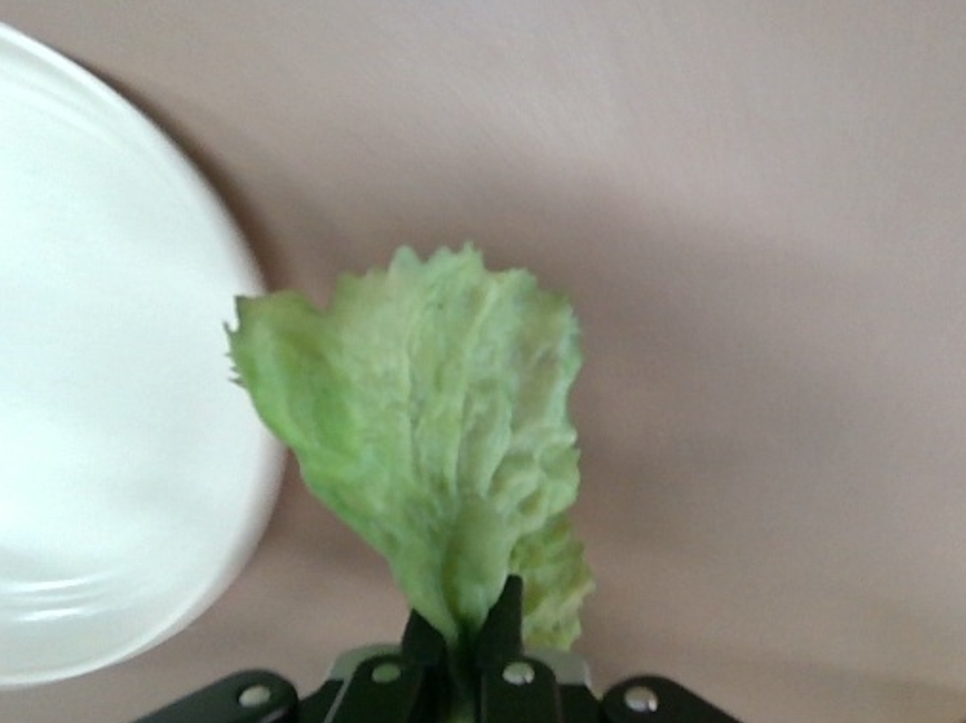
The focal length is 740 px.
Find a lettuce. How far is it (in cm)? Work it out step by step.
Pixel: (415, 395)
Endpoints: (393, 261), (447, 639)
Size in pixels = √((447 − 393)² + (639 − 261)²) = 382 px
Actual size ≈ 7.2 cm
Depth = focal length × actual size ÷ size in pixels = 740 × 7.2 ÷ 382 = 13.9 cm
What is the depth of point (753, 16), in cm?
20.4
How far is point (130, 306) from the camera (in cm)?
22.3
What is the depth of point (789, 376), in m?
0.228
